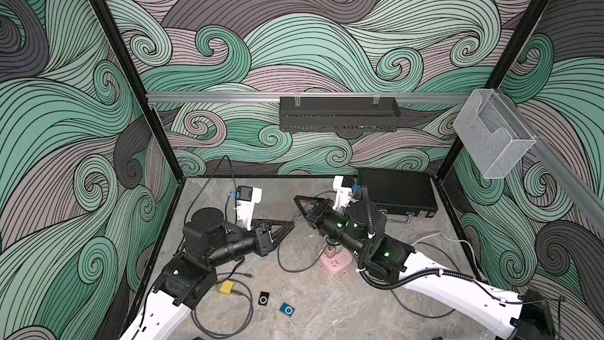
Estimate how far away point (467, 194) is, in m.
1.095
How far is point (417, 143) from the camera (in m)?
1.157
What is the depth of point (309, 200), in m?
0.645
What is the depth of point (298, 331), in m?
0.823
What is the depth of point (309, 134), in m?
1.103
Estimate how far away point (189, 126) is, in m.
1.087
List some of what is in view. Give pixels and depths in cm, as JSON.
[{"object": "black mp3 player", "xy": [263, 299], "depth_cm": 87.3}, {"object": "blue mp3 player", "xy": [287, 309], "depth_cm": 85.2}, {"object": "pink power strip", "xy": [336, 264], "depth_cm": 93.1}, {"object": "white power strip cord", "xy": [478, 269], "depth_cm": 98.2}]
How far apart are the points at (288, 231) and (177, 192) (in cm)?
83.8
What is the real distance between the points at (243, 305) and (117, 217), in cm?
48.5
